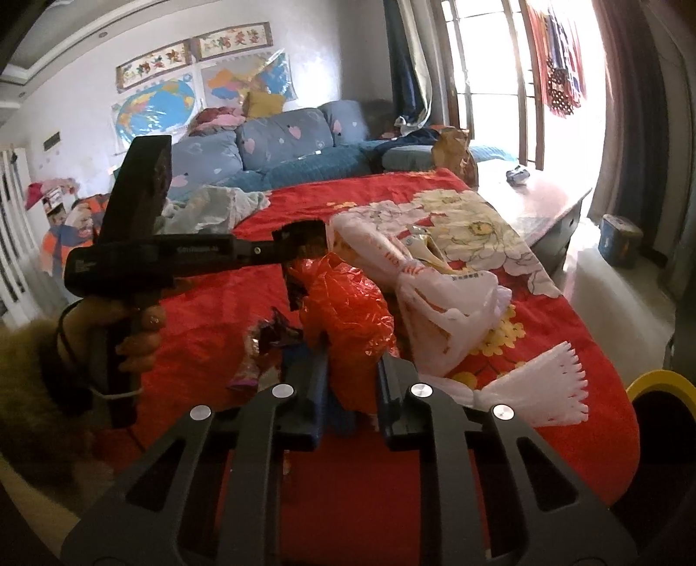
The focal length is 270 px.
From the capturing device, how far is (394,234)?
0.39 meters

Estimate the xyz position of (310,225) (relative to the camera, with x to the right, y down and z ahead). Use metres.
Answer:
(-0.032, -0.044, 0.222)

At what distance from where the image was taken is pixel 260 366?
19.5 centimetres

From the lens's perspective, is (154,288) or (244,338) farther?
(244,338)

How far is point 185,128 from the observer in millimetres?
2080

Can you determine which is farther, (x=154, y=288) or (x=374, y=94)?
(x=374, y=94)

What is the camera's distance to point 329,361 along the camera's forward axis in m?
0.10

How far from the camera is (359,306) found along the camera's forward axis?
112mm

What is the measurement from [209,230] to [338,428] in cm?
42.8

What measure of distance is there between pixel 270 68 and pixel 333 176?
170.1cm

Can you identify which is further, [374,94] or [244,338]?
[374,94]

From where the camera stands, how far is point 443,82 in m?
2.08

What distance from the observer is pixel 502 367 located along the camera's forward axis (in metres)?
0.18

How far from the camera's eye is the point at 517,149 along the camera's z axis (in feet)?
6.19

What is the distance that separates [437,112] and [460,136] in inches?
71.86

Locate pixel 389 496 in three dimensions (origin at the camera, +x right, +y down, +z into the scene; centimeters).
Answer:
(2.4, 12.9, 11.8)

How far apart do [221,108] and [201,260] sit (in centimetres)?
290.4

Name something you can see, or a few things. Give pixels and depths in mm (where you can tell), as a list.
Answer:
- red flowered bedspread (598, 443)
- crinkly red plastic bag (348, 305): 112 mm
